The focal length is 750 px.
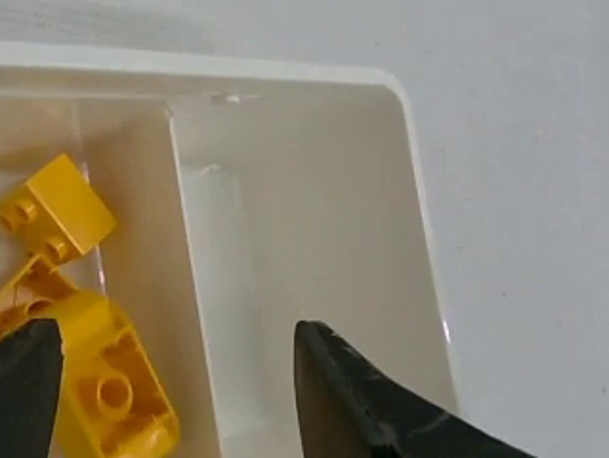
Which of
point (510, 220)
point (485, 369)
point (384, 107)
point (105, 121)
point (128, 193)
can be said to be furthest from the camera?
point (510, 220)

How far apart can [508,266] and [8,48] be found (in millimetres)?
362

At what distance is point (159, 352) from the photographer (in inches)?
9.94

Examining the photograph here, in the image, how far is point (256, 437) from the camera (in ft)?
1.067

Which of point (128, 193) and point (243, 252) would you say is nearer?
point (128, 193)

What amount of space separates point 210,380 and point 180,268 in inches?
1.47

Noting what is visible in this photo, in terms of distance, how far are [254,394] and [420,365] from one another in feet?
0.274

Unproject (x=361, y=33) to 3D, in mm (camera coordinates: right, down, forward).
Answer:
(30, -106, 417)

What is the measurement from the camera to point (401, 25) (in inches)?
17.45

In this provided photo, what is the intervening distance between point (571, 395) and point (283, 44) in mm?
297

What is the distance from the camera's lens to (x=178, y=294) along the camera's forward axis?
24.1 centimetres

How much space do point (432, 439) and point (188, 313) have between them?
6.31 inches

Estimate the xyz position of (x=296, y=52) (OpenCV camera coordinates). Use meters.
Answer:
(-0.005, -0.089, 0.382)

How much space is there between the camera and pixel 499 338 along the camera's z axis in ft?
1.496

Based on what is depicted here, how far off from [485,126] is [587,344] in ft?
0.544

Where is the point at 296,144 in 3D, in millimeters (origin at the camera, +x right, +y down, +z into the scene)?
(-4, -34, 305)

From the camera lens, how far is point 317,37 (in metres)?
0.393

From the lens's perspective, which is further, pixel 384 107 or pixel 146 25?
pixel 146 25

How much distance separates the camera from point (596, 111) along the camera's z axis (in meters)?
0.584

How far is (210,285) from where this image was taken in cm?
31.9

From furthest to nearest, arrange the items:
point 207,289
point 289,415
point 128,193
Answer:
1. point 289,415
2. point 207,289
3. point 128,193

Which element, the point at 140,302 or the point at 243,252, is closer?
the point at 140,302

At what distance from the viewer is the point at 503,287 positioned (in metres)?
0.467
